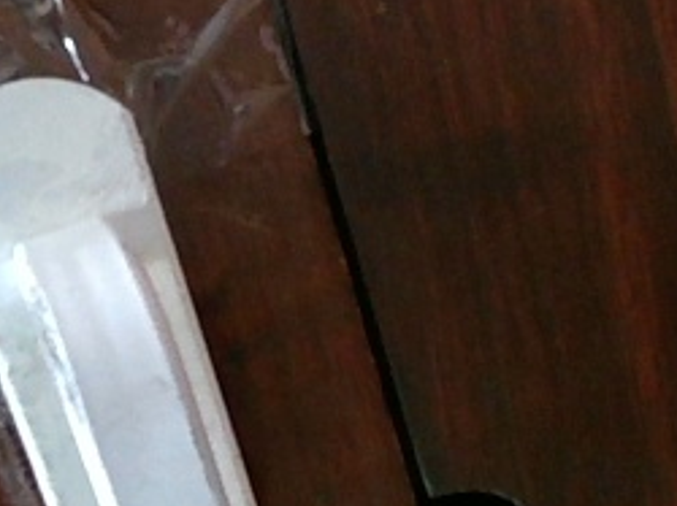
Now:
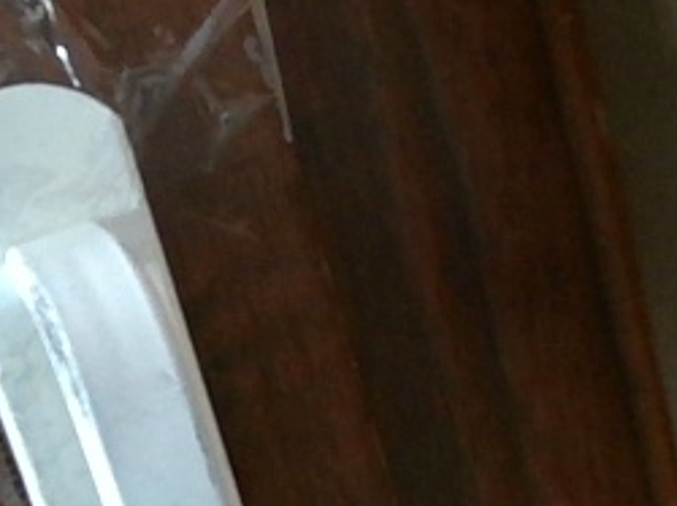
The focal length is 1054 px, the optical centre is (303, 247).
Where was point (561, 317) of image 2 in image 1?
out of view
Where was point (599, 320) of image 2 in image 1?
out of view
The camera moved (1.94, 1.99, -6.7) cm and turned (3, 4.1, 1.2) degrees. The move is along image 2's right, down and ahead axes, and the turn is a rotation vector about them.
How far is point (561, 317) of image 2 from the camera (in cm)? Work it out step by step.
In image 1: out of view, so can't triangulate
Depth by eye ≈ 29.3 cm
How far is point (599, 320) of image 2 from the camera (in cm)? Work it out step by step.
In image 1: out of view, so can't triangulate
Depth by eye ≈ 29.9 cm
